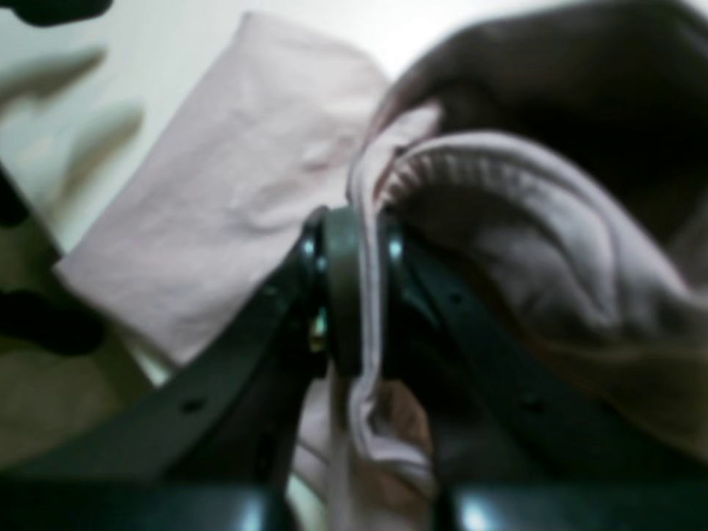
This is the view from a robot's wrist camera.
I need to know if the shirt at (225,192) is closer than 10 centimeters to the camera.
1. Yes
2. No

2.

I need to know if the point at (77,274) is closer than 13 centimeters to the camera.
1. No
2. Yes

1.

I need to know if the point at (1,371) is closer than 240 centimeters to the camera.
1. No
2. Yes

2.

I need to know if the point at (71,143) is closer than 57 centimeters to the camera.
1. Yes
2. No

1.

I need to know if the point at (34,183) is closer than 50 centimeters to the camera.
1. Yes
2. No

1.

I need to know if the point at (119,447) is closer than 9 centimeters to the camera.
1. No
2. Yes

2.

